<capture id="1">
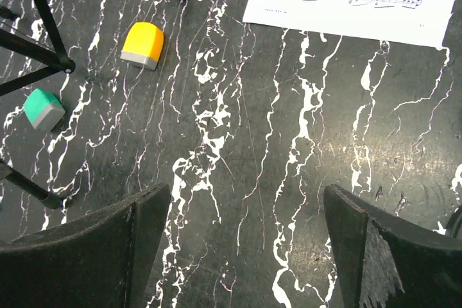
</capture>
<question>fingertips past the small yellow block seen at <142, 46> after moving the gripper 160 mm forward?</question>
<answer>nope</answer>
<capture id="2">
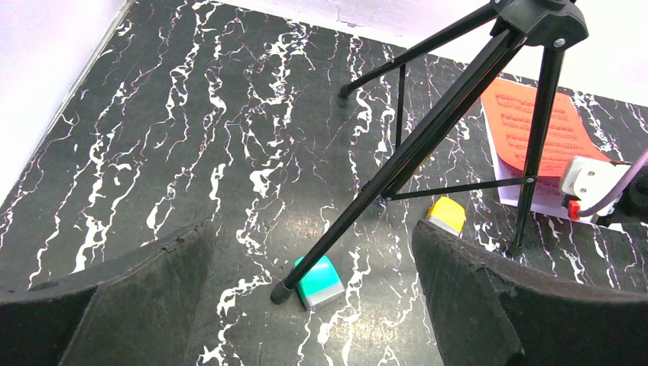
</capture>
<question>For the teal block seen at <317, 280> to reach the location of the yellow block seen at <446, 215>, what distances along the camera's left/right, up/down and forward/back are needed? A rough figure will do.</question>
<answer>right: 165 mm, then up: 63 mm, then forward: 78 mm</answer>
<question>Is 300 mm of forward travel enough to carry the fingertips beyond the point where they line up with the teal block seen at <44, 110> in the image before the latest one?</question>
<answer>yep</answer>
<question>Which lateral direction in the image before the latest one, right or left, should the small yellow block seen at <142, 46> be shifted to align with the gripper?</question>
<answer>right</answer>
